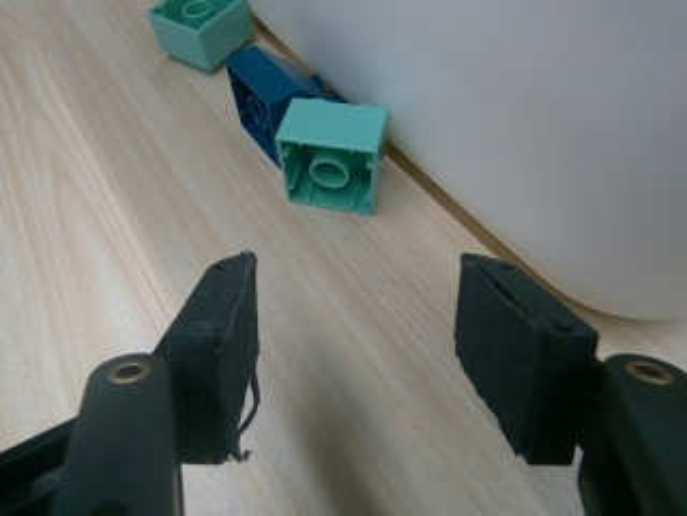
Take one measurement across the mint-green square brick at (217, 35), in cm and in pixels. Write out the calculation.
True size ≈ 4.2 cm
Endpoints: (157, 35), (252, 35)
Apparent size = 252 - 157 = 95 px
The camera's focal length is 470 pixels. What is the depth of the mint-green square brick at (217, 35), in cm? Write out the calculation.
Distance = focal length × true size / apparent size = 470 × 4.2 / 95 = 20.8 cm
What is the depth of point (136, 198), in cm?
17.5
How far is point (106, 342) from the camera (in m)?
0.145
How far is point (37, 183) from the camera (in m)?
0.183
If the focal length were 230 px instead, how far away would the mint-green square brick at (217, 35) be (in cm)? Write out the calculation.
Distance = focal length × true size / apparent size = 230 × 4.2 / 95 = 10.2 cm
